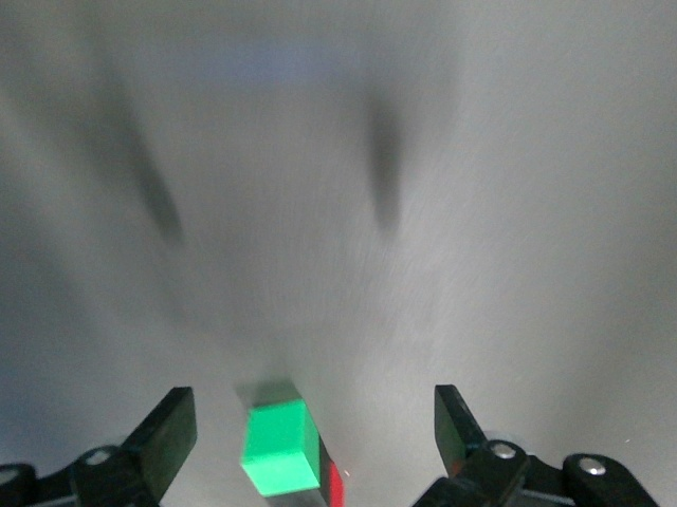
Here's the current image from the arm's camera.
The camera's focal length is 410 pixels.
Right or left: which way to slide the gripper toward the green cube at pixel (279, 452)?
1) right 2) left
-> 2
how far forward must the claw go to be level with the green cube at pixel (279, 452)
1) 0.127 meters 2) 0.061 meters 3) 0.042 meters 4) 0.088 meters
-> 3
